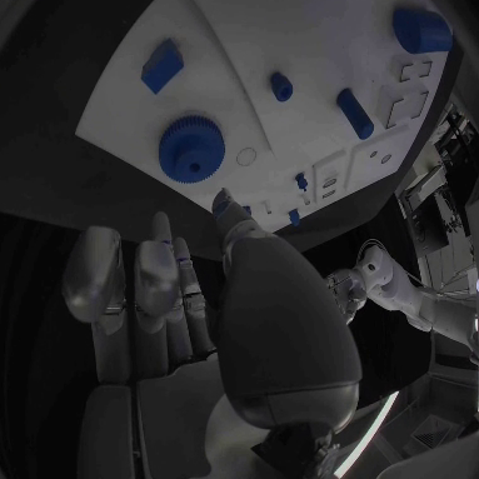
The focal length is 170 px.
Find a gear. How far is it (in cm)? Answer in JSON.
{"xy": [190, 149], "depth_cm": 12.0}
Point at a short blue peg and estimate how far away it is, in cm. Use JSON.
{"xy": [280, 84], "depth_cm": 8.1}
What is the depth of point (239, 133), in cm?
14.1
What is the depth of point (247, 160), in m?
0.17
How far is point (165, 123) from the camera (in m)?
0.11
